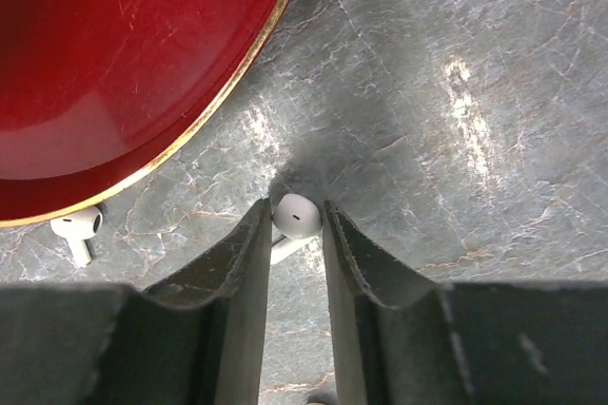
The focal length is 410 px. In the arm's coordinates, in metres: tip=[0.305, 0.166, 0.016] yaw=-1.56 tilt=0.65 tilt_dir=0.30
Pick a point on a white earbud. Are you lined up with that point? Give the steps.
White earbud: at (78, 226)
Where the gripper would land if lowered straight down: (297, 210)
Gap right in the image ≈ -0.088 m
Gap up in the image ≈ -0.011 m
Image right, in the arm's axes = (cos(yaw), sin(yaw)) = (cos(-1.56), sin(-1.56)) = (0.011, -1.000)
Image up, in the arm's axes = (-sin(yaw), cos(yaw)) = (1.000, 0.011)
Move = gap right × image right + gap up × image up = -0.088 × (0.011, -1.000) + (-0.011) × (1.000, 0.011) = (-0.012, 0.088) m
Goal = tip + move = (0.305, 0.166) + (-0.012, 0.088) = (0.293, 0.254) m
Distance to move = √((-0.012)² + 0.088²) = 0.089 m
Lined up (within 0.02 m)? 0.089 ≥ 0.02, so no
